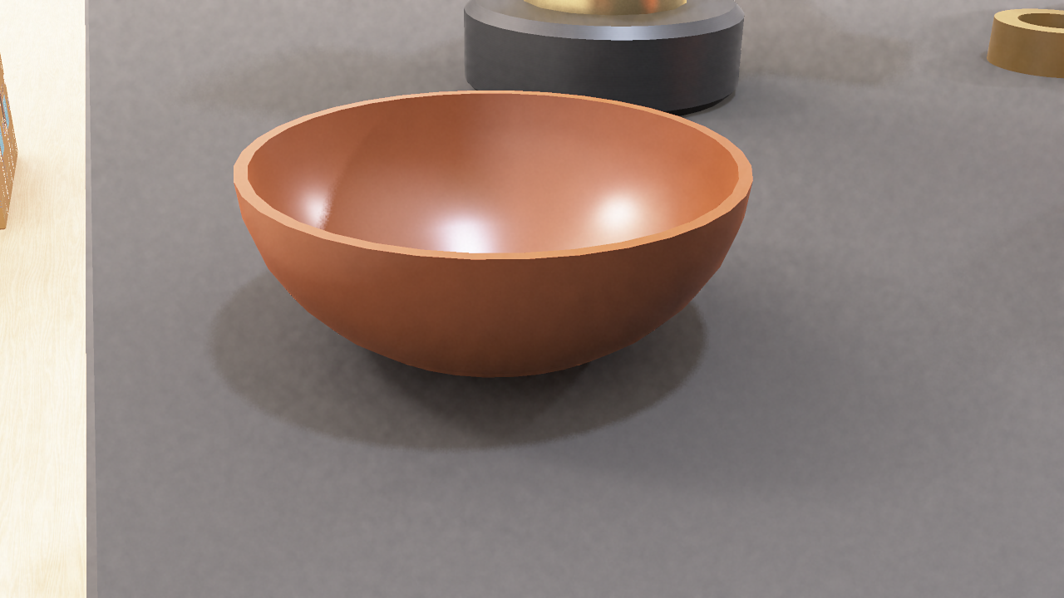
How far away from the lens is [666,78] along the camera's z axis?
17.00 inches

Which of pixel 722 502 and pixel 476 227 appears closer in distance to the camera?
pixel 722 502

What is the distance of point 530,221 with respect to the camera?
1.034 feet

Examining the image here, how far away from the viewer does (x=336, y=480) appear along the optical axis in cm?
22.4

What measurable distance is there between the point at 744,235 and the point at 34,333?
1.70 metres

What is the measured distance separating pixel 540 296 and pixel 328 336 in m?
0.08

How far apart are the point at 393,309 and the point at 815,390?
9.5 centimetres

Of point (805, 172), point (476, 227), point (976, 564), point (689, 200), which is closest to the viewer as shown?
point (976, 564)

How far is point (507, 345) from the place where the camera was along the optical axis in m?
0.23

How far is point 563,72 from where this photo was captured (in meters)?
0.43

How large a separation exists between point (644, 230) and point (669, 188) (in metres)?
0.01

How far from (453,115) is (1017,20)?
12.53 inches

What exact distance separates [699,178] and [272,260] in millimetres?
107

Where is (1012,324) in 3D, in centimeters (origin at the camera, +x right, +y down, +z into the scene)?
(11.7, 0.6, 28.9)

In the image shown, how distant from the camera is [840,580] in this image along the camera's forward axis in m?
0.20

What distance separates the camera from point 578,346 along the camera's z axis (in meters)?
0.24

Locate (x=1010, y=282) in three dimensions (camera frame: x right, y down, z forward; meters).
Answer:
(0.126, -0.004, 0.311)

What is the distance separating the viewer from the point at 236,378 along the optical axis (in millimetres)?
259

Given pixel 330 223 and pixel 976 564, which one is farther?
pixel 330 223

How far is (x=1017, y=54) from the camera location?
511 millimetres

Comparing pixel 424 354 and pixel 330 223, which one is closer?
pixel 424 354

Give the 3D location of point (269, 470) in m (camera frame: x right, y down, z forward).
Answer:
(-0.050, 0.033, 0.227)

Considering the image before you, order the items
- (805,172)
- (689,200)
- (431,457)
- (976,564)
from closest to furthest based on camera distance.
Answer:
(976,564) → (431,457) → (689,200) → (805,172)
